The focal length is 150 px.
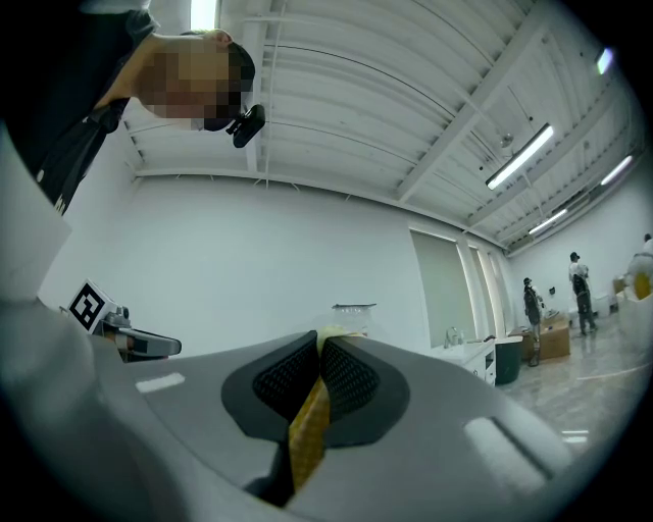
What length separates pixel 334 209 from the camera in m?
1.804

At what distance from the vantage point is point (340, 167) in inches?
66.10

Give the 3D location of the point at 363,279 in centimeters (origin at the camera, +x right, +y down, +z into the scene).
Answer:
(37.2, 20.5, 150.4)

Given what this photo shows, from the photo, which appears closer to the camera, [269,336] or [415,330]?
[269,336]

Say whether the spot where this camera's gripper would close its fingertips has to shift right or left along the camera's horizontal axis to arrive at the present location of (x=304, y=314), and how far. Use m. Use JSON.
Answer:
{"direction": "left", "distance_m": 0.176}

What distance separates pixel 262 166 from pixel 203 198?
795 mm

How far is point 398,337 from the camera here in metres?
1.329

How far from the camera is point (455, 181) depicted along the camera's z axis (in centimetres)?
165.9

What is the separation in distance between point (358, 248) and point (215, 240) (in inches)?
57.85

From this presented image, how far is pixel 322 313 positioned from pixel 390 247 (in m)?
1.116

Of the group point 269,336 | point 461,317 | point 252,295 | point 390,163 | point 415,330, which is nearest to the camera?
point 269,336

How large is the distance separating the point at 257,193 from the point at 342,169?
1.048 m

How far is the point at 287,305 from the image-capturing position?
4.075 feet

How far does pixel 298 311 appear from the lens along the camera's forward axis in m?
1.244

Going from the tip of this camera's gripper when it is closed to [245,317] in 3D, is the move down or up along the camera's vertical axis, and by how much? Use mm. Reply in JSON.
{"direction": "down", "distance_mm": 420}

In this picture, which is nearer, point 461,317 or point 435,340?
point 435,340

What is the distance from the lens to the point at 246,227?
4.727 feet

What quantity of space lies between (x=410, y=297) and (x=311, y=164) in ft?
6.192

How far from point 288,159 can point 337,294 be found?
5.159ft

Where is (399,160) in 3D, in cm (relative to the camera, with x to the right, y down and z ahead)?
(85.4, -115.7, 152.7)

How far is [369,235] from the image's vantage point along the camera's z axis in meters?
1.771

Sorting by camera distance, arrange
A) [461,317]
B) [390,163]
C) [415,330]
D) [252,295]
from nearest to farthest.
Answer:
[252,295], [415,330], [390,163], [461,317]

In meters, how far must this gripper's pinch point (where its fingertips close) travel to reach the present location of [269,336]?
1.233

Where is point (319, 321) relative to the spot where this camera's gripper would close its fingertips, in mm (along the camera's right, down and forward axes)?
(-48, 474, 1140)

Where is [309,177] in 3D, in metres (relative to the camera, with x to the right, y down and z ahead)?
(-0.191, -0.932, 1.639)

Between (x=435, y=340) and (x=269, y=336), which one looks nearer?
(x=269, y=336)

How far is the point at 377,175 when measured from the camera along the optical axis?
1.766 metres
